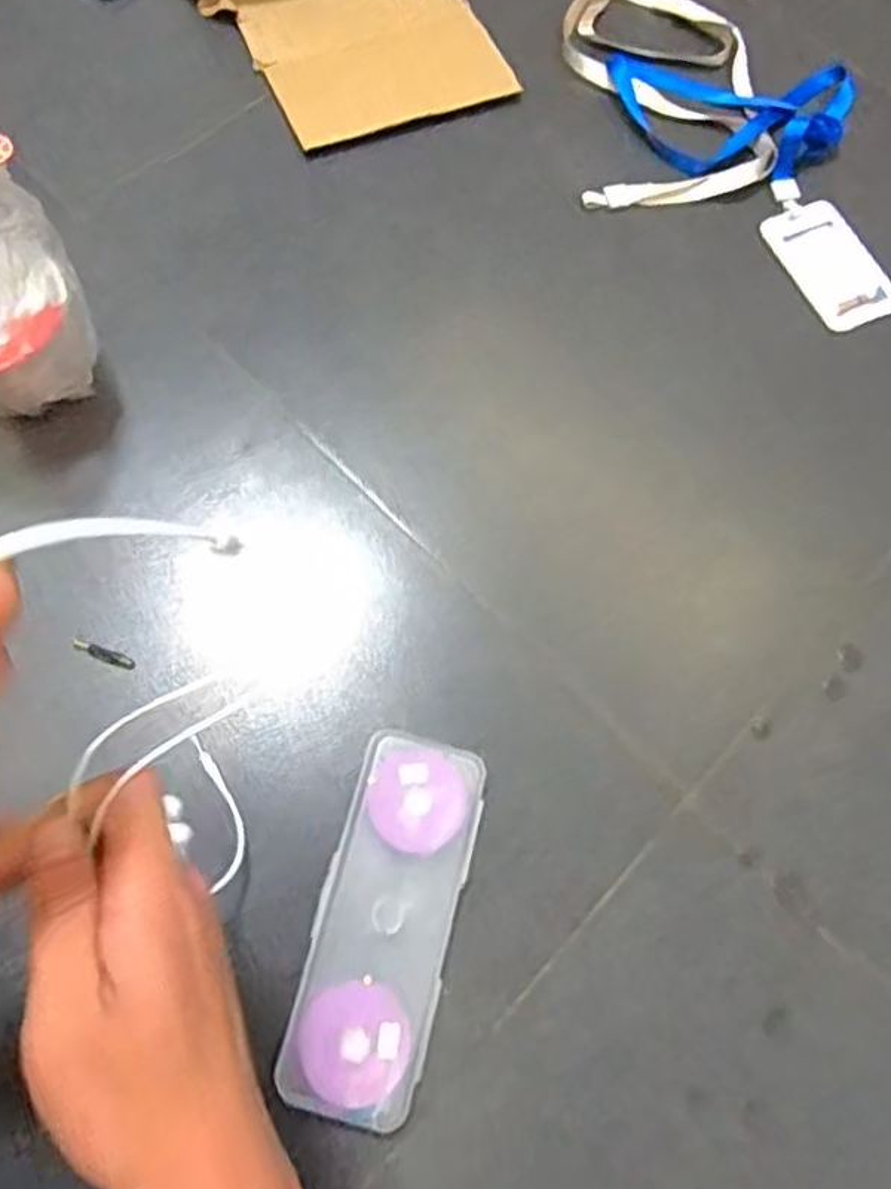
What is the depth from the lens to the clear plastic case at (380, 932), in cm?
50.8
